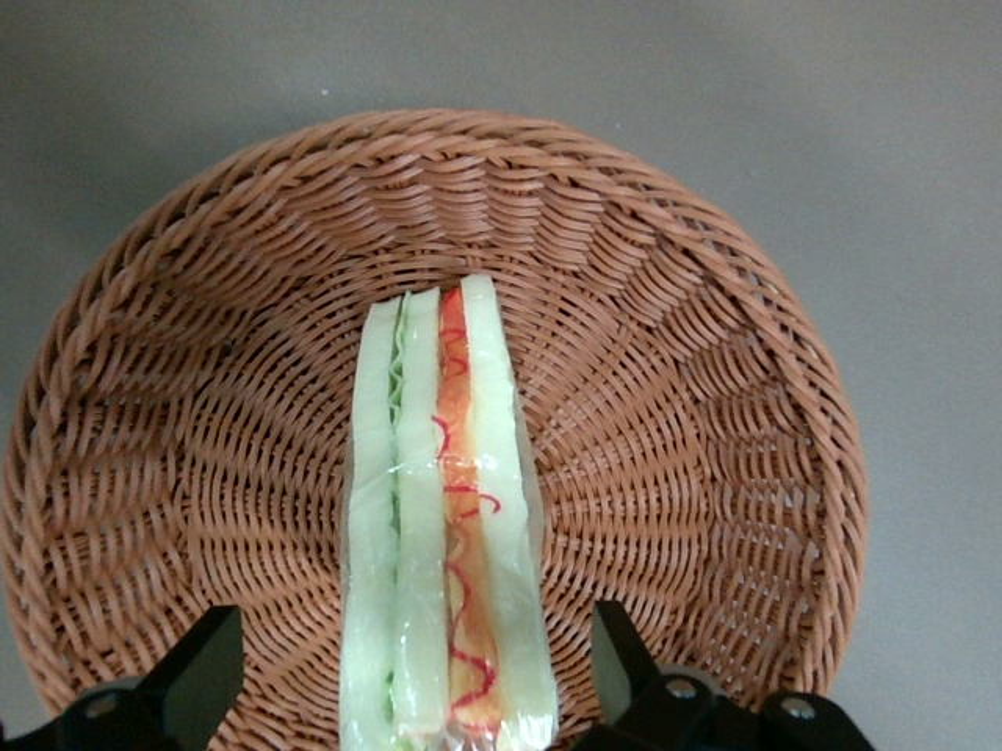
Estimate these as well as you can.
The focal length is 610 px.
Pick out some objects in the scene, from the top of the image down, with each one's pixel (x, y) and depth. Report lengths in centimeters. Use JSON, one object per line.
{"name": "brown wicker basket", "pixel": [176, 451], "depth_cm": 23.8}
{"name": "wrapped sandwich", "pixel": [445, 642], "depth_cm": 14.1}

